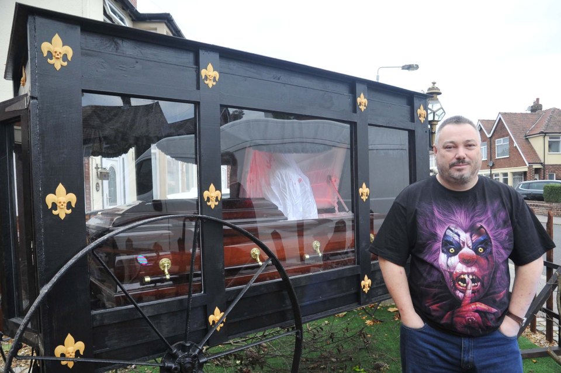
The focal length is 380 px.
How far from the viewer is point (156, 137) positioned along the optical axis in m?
2.16

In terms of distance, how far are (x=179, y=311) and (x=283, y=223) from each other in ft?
3.16

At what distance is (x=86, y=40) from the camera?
1.78m

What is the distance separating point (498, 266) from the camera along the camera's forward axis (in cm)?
189

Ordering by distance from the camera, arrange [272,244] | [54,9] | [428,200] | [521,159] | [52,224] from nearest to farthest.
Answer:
1. [52,224]
2. [428,200]
3. [272,244]
4. [54,9]
5. [521,159]

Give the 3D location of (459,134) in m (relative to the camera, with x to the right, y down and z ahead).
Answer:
(0.90, -0.26, 1.89)

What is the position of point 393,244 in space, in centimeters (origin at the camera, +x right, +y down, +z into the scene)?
(60, 31, 199)

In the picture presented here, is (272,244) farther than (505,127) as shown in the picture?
No

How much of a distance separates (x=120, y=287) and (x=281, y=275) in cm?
87

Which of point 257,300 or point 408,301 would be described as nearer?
point 408,301

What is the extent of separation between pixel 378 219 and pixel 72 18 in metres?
2.55

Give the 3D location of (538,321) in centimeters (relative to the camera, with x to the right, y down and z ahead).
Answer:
(344, 180, 501)

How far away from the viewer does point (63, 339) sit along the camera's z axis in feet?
5.58

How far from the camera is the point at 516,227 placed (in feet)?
6.32

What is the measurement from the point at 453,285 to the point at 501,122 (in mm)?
35101

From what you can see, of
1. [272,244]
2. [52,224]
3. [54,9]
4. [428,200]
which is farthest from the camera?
[54,9]

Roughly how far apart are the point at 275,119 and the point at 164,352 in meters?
1.54

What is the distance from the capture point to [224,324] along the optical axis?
7.18ft

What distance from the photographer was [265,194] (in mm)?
2783

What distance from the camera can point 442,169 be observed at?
1.94m

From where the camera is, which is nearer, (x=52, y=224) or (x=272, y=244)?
(x=52, y=224)

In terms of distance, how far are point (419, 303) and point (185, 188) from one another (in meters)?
1.44

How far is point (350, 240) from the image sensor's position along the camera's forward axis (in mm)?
2910
